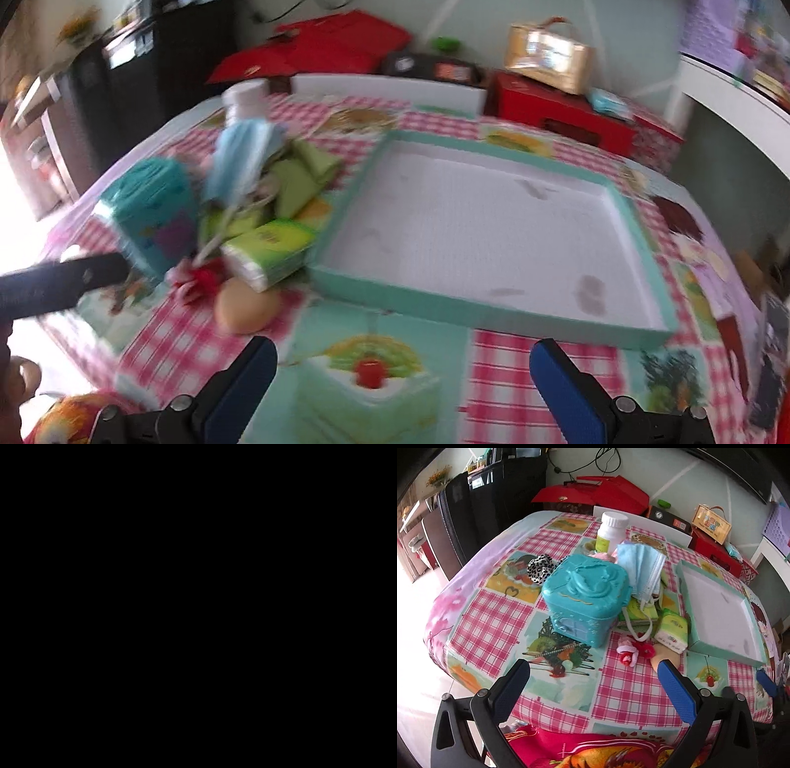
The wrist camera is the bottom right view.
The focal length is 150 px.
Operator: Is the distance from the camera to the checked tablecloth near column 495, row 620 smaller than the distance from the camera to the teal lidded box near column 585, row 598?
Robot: Nope.
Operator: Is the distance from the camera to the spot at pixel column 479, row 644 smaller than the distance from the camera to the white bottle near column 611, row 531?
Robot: Yep.
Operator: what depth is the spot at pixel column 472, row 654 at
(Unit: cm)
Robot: 16.0
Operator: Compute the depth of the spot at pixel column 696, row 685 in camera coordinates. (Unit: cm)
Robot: 17.0
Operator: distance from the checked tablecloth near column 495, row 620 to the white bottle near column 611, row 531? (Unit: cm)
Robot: 24.7
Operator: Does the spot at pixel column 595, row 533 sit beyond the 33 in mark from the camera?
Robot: Nope.
